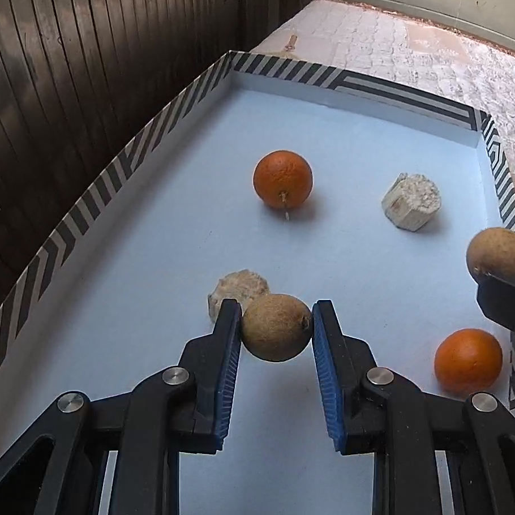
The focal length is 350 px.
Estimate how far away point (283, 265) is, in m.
0.177
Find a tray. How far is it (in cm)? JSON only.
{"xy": [107, 304], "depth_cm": 15.8}
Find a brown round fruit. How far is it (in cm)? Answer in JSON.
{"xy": [277, 327], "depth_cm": 10.7}
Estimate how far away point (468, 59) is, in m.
0.403
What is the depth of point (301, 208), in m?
0.202
